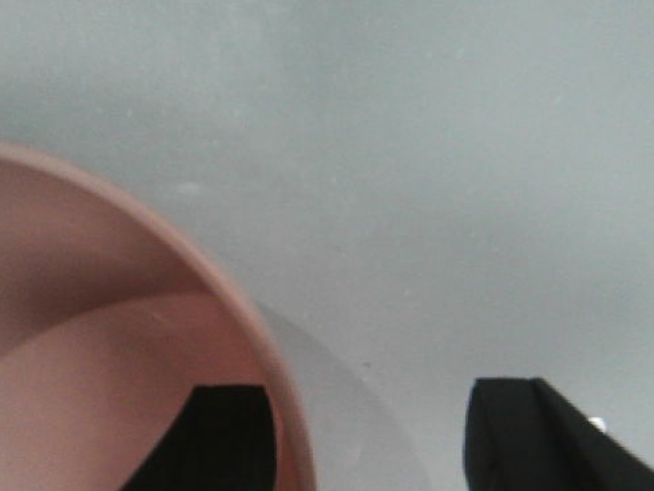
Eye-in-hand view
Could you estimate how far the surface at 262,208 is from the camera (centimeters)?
Roughly 16.7 cm.
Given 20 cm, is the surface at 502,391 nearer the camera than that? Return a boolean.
True
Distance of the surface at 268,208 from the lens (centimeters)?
That's 16.7 cm.
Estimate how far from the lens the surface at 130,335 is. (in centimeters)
16.2 cm from the camera.
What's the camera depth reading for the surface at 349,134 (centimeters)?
I'd say 16.6 cm.
